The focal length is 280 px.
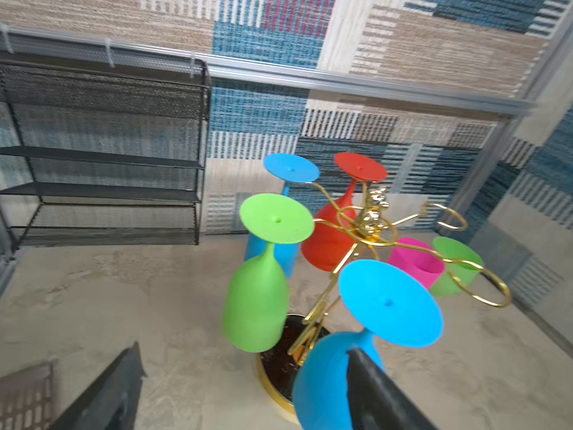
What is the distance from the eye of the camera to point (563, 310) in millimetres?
758

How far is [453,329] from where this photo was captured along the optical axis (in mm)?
662

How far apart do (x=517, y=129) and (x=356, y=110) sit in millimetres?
455

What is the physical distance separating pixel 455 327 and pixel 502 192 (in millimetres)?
403

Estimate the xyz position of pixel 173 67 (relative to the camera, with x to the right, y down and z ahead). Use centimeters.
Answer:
(-19.1, -23.2, 43.8)

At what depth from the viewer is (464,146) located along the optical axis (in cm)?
84.7

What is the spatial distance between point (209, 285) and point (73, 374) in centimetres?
26.3

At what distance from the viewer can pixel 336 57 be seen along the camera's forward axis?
57.4cm

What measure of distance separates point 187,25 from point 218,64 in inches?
3.14

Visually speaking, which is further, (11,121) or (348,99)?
(348,99)

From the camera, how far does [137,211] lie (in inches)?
22.84

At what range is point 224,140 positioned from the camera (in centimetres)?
59.9

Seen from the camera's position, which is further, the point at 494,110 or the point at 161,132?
the point at 494,110

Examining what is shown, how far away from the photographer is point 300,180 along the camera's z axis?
14.09 inches

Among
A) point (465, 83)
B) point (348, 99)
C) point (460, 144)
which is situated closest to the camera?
point (348, 99)

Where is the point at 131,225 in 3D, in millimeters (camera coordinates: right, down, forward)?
(-353, 22, 583)

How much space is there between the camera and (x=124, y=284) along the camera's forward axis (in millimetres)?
519

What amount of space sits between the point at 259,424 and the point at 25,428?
30.9 centimetres

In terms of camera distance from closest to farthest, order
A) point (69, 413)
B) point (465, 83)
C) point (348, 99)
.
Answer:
point (69, 413) → point (348, 99) → point (465, 83)

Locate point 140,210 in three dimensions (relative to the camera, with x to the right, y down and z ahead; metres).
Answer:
(-0.329, -0.010, 0.583)

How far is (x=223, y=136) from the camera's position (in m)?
0.593

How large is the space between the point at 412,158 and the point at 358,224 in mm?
566

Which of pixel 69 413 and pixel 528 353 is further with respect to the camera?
pixel 528 353
